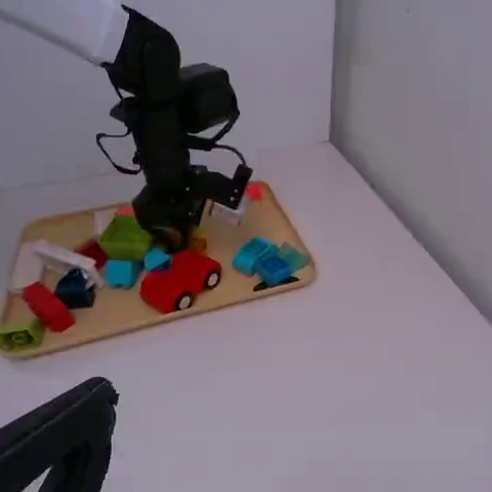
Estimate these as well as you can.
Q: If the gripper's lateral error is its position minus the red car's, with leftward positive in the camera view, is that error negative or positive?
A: negative
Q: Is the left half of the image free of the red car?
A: no
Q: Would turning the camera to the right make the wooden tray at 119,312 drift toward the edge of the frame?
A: yes
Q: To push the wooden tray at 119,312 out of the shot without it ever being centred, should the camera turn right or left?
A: right
